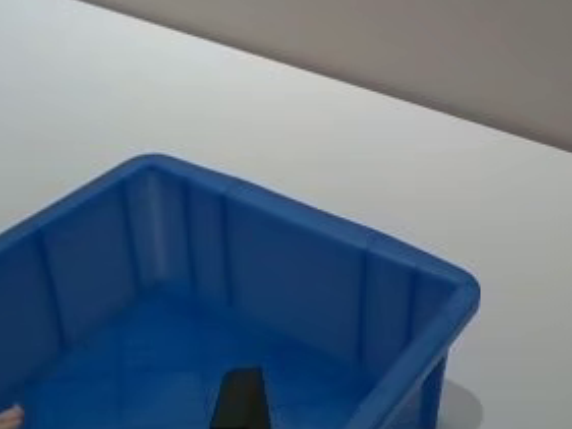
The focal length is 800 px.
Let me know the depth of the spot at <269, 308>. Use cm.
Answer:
38.4 cm
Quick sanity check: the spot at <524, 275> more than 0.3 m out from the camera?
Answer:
yes
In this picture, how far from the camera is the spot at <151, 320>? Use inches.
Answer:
15.5 in
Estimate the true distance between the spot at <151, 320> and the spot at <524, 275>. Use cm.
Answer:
19.3 cm
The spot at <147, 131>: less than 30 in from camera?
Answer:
yes
